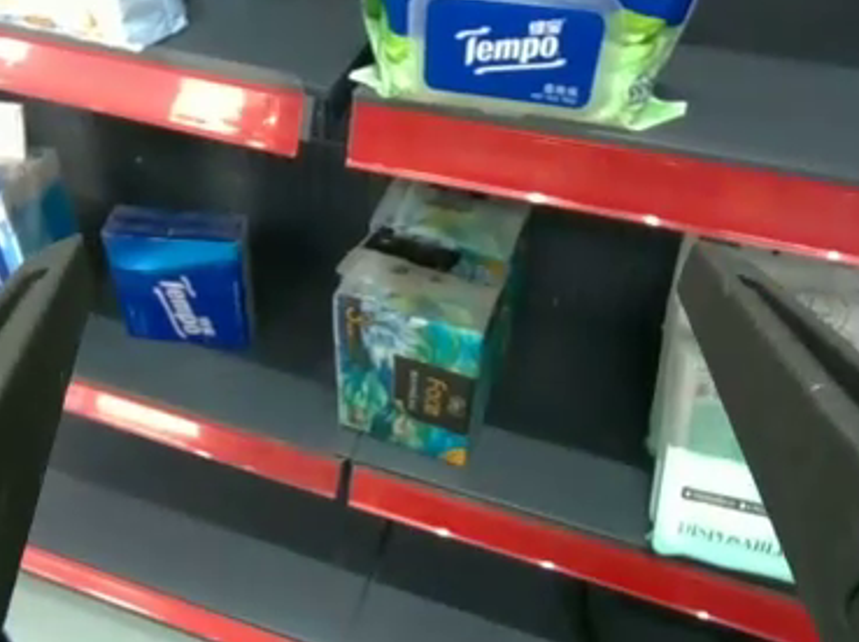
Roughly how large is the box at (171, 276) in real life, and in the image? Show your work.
Actual span ≈ 15.5 cm
Opposite edges: (113, 271), (250, 283)
Span in pixels = √((250 − 113)² + (283 − 271)²) = 138 px
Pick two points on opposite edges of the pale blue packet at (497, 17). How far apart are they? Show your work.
Actual span ≈ 17.6 cm
Opposite edges: (365, 9), (681, 29)
Span in pixels = √((681 − 365)² + (29 − 9)²) = 317 px
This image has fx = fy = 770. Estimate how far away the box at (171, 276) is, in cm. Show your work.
Depth = focal length × actual span ÷ span in pixels = 770 × 15.5 ÷ 138 = 86.5 cm
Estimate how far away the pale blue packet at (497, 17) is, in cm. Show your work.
Depth = focal length × actual span ÷ span in pixels = 770 × 17.6 ÷ 317 = 42.8 cm
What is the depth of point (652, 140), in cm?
43.3
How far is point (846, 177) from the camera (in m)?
0.401
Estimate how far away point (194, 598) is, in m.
1.078
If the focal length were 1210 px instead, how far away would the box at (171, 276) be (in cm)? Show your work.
Depth = focal length × actual span ÷ span in pixels = 1210 × 15.5 ÷ 138 = 135.9 cm
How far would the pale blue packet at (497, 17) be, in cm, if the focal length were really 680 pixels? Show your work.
Depth = focal length × actual span ÷ span in pixels = 680 × 17.6 ÷ 317 = 37.8 cm
